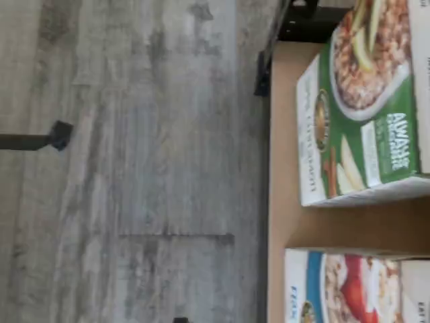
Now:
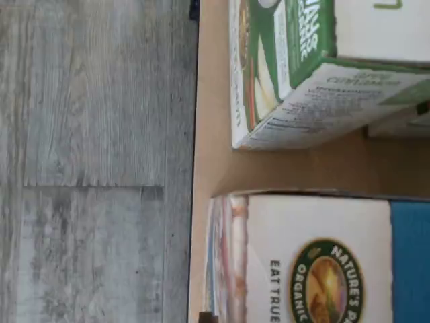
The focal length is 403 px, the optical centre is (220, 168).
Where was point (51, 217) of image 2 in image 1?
[142, 261]
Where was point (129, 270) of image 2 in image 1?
[206, 308]
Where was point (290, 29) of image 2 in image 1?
[380, 145]
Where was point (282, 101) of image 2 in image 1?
[369, 187]
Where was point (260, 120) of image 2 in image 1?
[342, 194]
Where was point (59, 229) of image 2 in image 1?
[148, 272]
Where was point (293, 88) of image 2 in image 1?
[383, 183]
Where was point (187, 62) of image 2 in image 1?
[252, 130]
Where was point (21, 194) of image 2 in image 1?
[117, 241]
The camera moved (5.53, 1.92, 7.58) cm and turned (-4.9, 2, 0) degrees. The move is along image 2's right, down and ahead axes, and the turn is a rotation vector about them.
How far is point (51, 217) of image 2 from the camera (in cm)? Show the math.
In image 1: (142, 261)
Lens distortion: small
Corrected for the turn = (142, 261) rotated by (4.9, -2, 0) degrees = (129, 226)
Shift in x = 129 - 51 = 78 px
Pixels from centre = 129 - 220 = -91 px
Depth = (focal length × move right - pixels from centre × move ahead) / shift = (403 × 5.53 - (-91) × 7.58) / 78 = (2228.59 - (-689.78)) / 78 = 2918.37 / 78 = 37.4 cm
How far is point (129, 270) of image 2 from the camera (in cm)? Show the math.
In image 1: (206, 308)
Lens distortion: small
Corrected for the turn = (206, 308) rotated by (4.9, -2, 0) degrees = (192, 271)
Shift in x = 192 - 129 = 63 px
Pixels from centre = 192 - 220 = -28 px
Depth = (focal length × move right - pixels from centre × move ahead) / shift = (403 × 5.53 - (-28) × 7.58) / 63 = (2228.59 - (-212.24)) / 63 = 2440.83 / 63 = 38.7 cm
